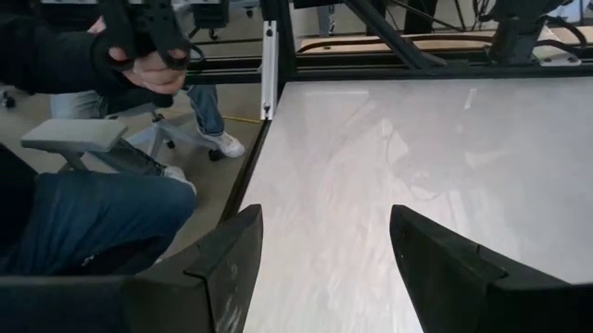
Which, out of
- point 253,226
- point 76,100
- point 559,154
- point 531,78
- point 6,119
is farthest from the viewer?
point 6,119

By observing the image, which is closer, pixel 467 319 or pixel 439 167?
pixel 467 319

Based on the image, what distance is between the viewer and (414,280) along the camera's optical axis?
0.284ft

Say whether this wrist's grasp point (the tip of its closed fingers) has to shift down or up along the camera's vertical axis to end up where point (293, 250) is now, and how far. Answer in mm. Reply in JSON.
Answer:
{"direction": "down", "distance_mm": 65}

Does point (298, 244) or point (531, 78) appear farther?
point (531, 78)

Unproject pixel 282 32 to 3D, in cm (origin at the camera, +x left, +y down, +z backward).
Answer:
(2.8, -21.3, -46.8)

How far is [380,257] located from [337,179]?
0.357 feet

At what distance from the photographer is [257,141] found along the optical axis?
431mm

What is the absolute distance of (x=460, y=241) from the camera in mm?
75

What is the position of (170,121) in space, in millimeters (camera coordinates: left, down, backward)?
(756, -269, -1723)

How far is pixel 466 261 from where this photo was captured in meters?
0.07

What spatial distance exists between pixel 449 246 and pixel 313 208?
267 millimetres

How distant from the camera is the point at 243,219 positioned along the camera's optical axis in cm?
8.9

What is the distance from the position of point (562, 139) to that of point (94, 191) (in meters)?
0.74

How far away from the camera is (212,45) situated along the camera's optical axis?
2.69 metres

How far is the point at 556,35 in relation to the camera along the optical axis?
0.49 metres

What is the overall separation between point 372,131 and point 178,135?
1504mm

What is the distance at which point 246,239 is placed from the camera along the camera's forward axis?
81 millimetres

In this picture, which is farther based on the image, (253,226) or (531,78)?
(531,78)

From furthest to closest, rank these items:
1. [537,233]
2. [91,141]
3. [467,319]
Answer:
1. [91,141]
2. [537,233]
3. [467,319]

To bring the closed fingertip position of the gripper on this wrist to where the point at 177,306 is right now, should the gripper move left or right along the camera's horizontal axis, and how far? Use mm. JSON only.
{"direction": "left", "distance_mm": 30}

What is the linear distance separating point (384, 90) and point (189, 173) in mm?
1364

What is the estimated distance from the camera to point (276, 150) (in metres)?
0.41

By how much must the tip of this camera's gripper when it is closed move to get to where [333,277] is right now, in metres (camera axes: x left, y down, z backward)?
(-0.020, 0.084, -0.169)

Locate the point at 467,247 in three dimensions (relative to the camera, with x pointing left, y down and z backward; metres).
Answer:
(-0.041, 0.019, -0.072)

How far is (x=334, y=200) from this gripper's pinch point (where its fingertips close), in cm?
23.5

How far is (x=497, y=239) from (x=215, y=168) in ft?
4.90
